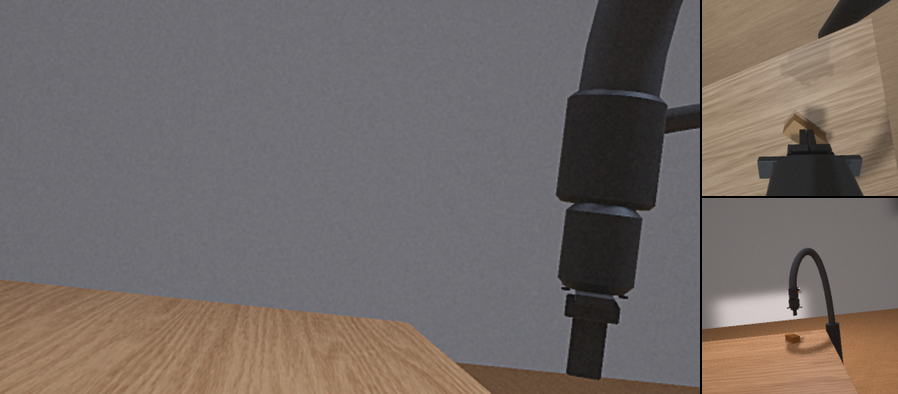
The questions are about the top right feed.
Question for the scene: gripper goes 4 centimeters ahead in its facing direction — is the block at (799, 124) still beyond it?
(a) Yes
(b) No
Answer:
(a) Yes
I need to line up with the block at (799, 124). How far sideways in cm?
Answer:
Left 0.8 centimeters.
